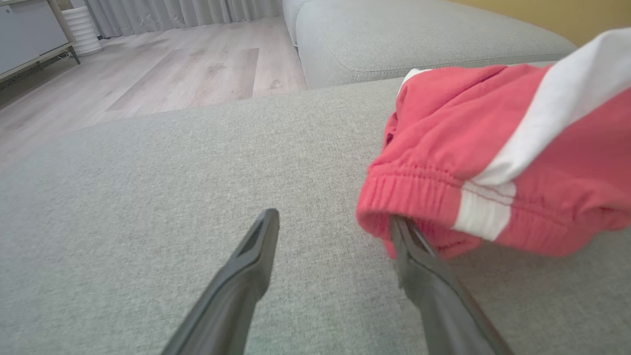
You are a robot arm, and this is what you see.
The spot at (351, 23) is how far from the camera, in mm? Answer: 748 mm
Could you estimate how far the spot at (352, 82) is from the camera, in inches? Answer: 21.4 in
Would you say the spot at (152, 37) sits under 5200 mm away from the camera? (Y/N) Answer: Y
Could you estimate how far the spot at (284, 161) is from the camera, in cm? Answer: 21.3 cm
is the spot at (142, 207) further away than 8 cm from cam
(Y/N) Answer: Y
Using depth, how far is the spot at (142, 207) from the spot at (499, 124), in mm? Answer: 209 mm
